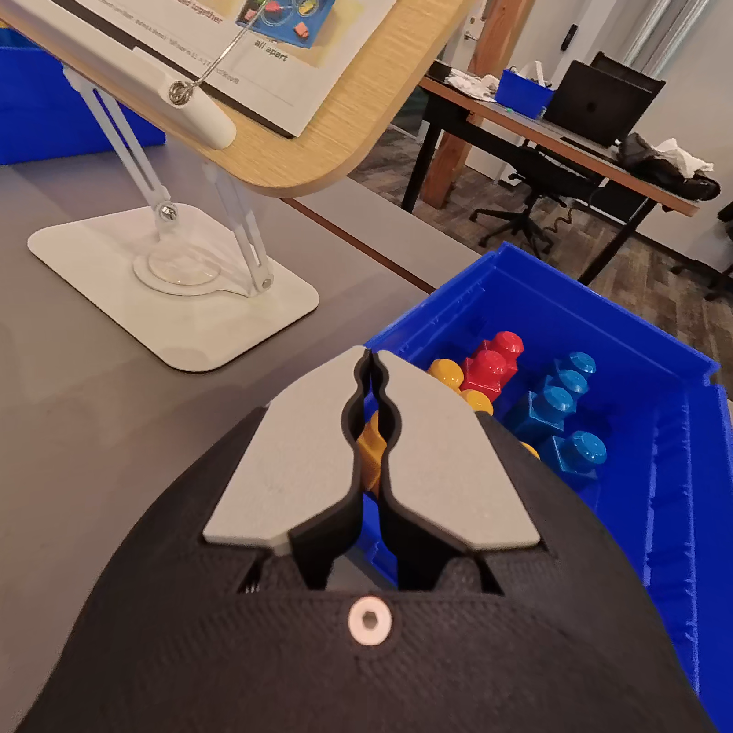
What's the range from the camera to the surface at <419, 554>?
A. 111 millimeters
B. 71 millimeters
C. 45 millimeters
B
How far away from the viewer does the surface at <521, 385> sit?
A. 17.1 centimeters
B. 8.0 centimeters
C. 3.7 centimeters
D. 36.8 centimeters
D
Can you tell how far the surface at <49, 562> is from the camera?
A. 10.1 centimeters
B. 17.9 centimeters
B
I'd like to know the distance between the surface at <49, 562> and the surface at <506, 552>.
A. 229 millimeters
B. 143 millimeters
A
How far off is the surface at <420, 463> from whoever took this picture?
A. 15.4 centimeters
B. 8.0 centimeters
B
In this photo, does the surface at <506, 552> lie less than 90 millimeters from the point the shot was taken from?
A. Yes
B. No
A
